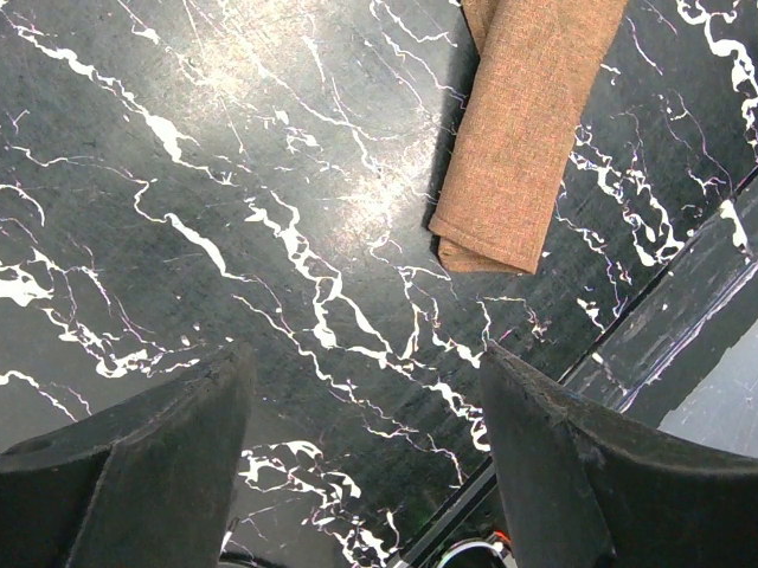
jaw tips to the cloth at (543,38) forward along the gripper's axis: 229 mm.
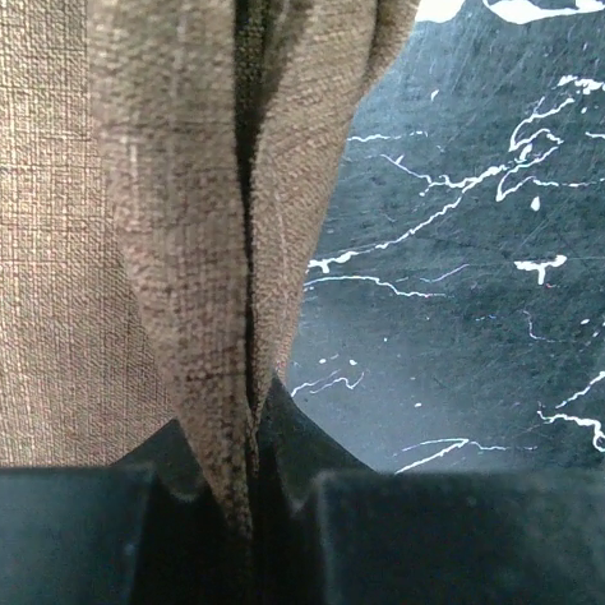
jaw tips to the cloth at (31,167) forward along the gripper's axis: 10 mm.
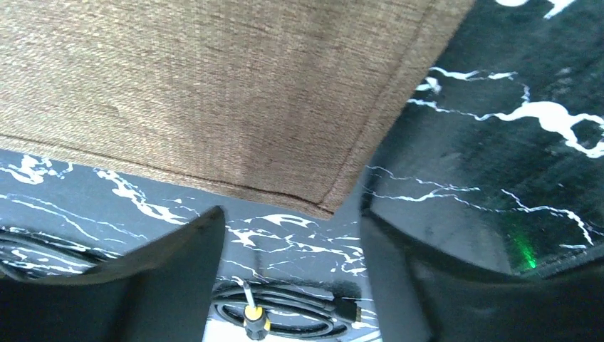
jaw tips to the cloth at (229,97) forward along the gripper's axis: 5 mm.
